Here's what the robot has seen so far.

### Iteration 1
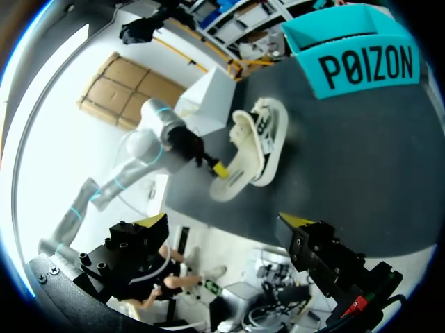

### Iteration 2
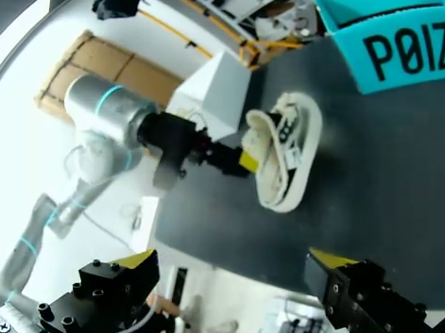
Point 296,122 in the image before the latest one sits 35cm from the camera.
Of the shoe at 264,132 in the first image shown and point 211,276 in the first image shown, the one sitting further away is point 211,276 in the first image shown.
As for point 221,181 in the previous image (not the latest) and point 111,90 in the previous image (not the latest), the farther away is point 111,90 in the previous image (not the latest).
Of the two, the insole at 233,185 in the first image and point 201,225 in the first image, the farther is point 201,225 in the first image.
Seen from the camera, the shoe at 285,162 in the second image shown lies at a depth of 33cm.
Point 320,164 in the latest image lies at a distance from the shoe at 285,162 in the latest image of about 8cm.
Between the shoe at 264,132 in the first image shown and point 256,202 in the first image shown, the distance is 18cm.
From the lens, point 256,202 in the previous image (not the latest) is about 37cm away.
